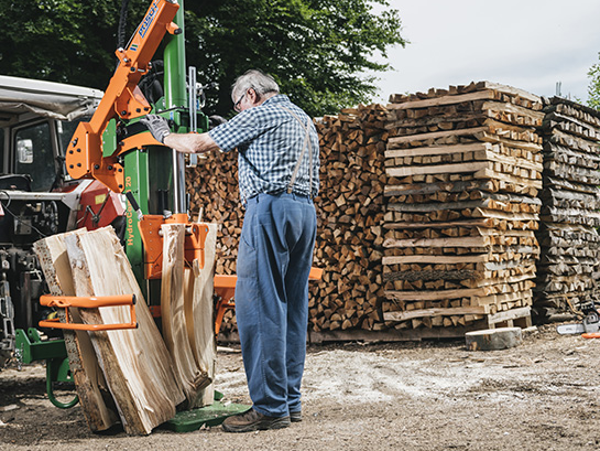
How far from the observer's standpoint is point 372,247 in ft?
24.3

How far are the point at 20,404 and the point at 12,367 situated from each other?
168 cm

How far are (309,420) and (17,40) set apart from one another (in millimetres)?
9606

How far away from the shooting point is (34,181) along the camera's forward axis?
5713 millimetres

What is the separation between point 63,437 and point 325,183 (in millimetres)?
4535

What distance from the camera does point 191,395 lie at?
3.98 m

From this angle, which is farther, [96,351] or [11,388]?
[11,388]

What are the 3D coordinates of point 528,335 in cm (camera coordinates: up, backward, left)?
(-114, -736, -238)

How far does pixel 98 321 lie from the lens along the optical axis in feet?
11.6

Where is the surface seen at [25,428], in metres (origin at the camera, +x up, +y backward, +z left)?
(-1.21, -4.05, 1.64)

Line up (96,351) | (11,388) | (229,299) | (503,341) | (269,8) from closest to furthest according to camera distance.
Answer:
(96,351) → (229,299) → (11,388) → (503,341) → (269,8)

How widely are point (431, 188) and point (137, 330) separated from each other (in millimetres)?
4013

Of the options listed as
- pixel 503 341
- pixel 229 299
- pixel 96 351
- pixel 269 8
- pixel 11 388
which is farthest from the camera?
pixel 269 8

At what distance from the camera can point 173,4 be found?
3.99 metres

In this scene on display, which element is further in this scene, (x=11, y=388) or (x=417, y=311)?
(x=417, y=311)

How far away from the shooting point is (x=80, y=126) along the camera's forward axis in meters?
4.31

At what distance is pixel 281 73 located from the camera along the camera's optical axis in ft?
46.4

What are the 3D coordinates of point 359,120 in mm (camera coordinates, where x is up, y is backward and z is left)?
(1120, -7410, -633)

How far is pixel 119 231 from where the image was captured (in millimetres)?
4865

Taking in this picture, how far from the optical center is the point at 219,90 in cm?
1426

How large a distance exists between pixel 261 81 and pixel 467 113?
357 cm

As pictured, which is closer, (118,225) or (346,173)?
(118,225)

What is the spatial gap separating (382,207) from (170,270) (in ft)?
12.3
